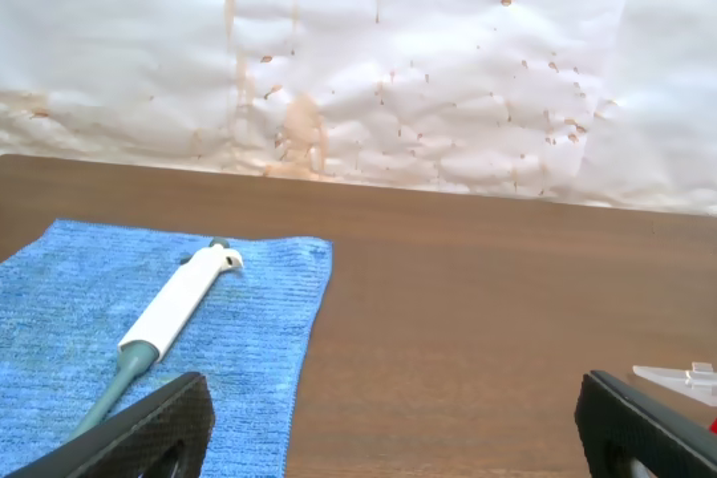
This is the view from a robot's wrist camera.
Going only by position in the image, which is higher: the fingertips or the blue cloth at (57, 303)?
the blue cloth at (57, 303)

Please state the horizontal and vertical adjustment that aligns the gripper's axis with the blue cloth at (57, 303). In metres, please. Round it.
0.28 m left / 0.13 m down

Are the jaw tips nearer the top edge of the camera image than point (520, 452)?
yes

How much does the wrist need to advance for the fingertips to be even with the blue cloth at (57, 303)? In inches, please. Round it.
8 in

